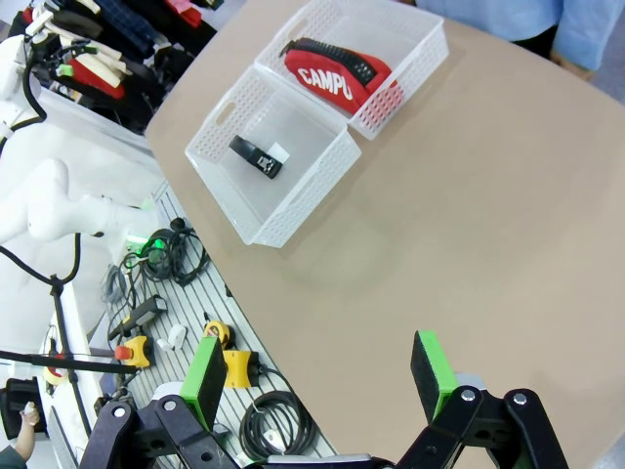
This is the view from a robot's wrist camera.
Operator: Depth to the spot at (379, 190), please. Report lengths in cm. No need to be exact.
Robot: 48 cm
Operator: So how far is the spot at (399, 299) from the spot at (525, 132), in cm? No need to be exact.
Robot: 27 cm
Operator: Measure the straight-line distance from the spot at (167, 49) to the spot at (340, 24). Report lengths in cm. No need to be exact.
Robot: 319 cm
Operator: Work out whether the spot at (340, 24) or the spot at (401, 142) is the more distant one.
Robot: The spot at (340, 24)
